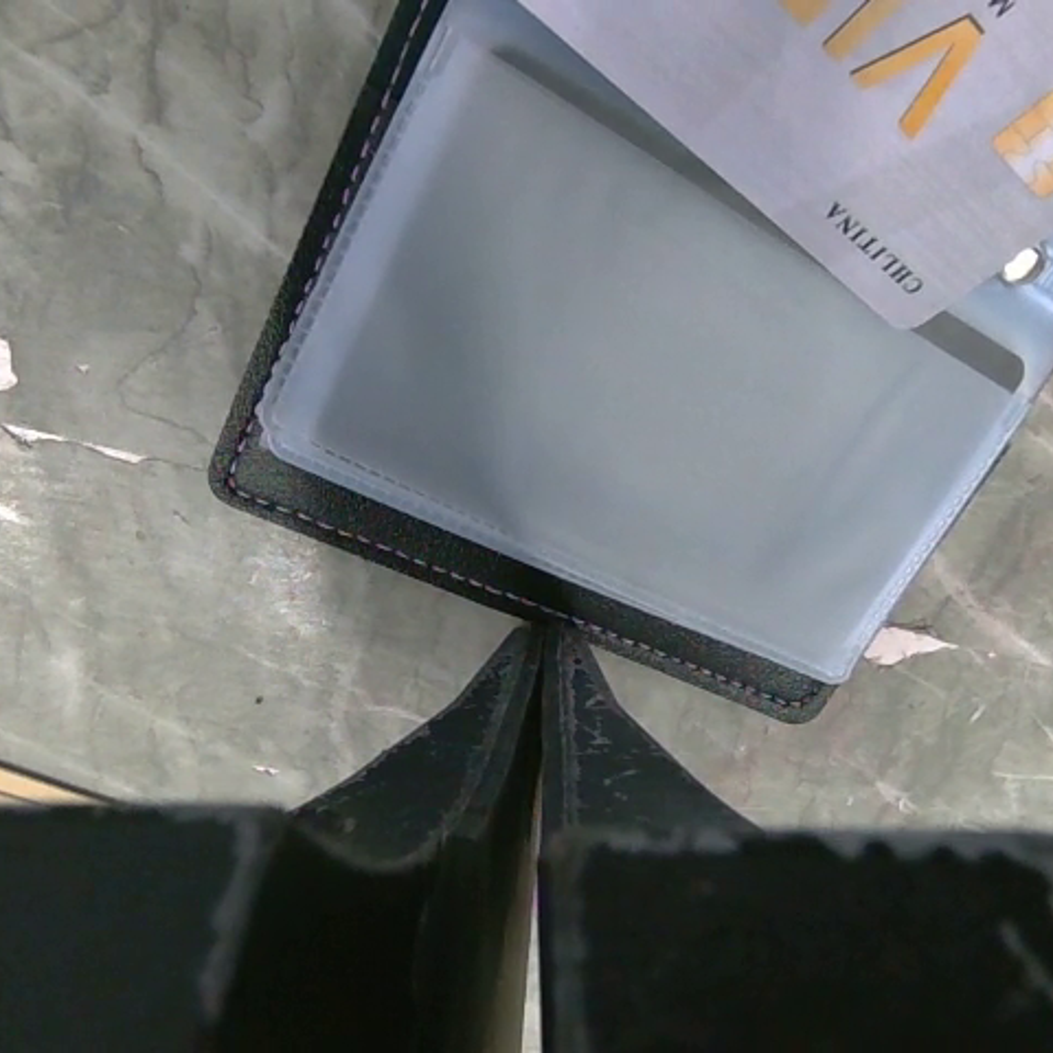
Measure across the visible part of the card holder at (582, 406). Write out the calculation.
Physical size ≈ 9.7 cm
Edge pixels: (311, 226), (964, 500)
Size in pixels = sqrt((964 - 311)^2 + (500 - 226)^2) = 708 px
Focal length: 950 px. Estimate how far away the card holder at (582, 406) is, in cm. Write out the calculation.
Distance from the camera = focal length * physical size / size in pixels = 950 * 9.7 / 708 = 13.0 cm
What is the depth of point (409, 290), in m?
0.114
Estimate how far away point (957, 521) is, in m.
0.153
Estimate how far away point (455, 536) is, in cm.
13.2
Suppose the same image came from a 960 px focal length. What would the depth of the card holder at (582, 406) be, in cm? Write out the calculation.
Distance from the camera = focal length * physical size / size in pixels = 960 * 9.7 / 708 = 13.2 cm
